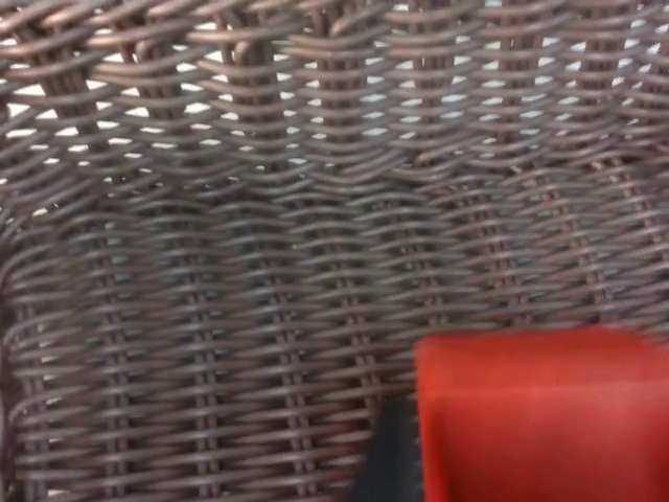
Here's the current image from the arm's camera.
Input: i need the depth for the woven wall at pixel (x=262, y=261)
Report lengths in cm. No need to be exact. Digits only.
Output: 19
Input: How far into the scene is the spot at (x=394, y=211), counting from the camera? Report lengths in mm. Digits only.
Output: 193
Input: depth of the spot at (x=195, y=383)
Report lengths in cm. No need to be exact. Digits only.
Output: 17
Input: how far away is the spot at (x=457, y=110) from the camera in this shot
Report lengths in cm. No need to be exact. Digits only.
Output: 18
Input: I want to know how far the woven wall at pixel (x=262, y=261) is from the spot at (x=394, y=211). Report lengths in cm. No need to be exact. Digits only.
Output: 4
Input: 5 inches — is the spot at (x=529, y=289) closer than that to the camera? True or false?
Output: False.
